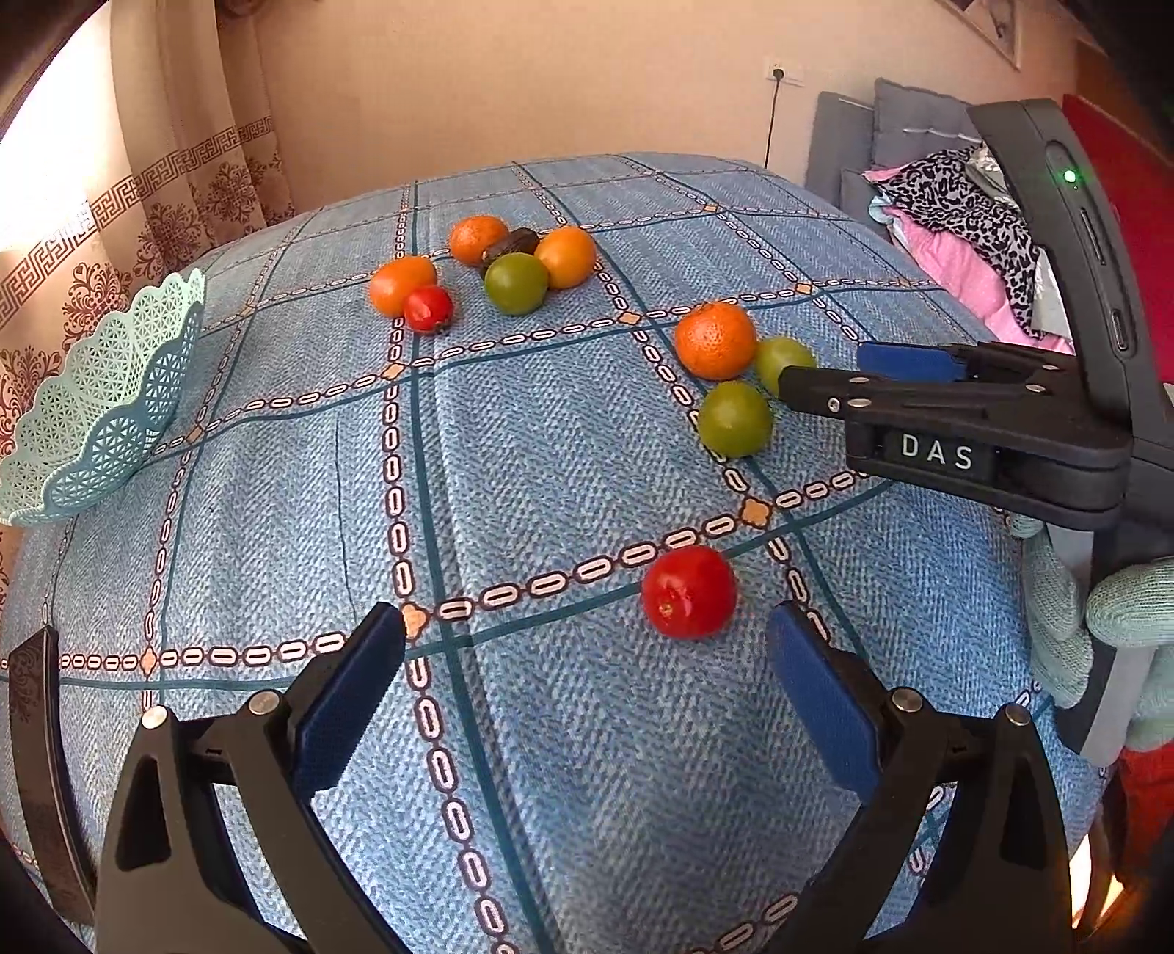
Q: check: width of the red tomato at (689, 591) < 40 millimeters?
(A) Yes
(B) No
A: A
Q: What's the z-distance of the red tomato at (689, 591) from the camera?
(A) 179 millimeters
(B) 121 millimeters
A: B
